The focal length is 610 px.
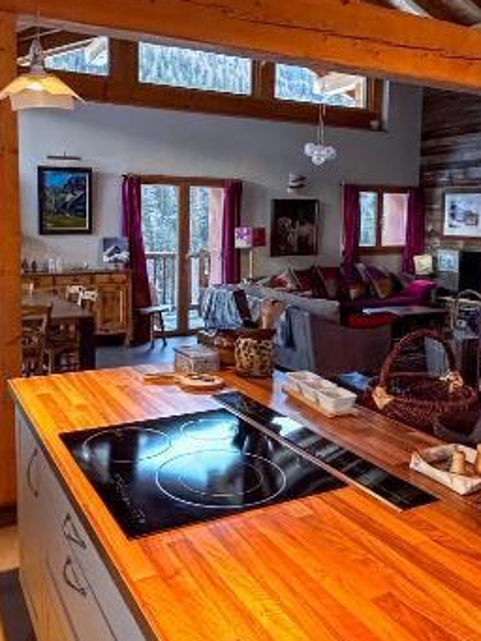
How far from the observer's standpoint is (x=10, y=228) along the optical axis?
2.85m

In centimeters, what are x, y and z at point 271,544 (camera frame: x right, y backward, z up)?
(6, -123, -43)

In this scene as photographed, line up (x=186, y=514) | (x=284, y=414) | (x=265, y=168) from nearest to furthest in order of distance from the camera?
(x=186, y=514), (x=284, y=414), (x=265, y=168)

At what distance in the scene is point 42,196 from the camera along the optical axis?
23.2ft

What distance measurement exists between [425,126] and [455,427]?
8.88 metres

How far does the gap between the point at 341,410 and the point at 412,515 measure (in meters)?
0.63

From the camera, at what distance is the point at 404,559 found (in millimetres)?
1190

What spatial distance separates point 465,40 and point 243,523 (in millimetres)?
4010

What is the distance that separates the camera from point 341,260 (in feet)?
31.5

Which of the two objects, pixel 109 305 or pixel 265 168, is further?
pixel 265 168

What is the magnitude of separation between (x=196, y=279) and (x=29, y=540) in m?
6.41

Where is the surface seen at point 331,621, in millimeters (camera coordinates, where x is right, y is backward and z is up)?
(140, -1020, -470)

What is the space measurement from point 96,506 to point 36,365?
2983mm

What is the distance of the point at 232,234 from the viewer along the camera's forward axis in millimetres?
8399

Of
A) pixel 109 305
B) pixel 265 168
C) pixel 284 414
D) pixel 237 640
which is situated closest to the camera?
pixel 237 640

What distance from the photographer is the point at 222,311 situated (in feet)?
22.9

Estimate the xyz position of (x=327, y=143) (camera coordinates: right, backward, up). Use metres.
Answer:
(1.29, -9.11, 2.68)

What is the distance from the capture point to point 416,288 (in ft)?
28.4

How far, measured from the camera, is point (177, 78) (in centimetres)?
782

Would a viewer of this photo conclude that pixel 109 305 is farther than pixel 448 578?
Yes

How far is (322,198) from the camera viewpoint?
930cm

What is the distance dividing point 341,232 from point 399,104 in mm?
2349

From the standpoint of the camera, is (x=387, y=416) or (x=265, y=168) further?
(x=265, y=168)
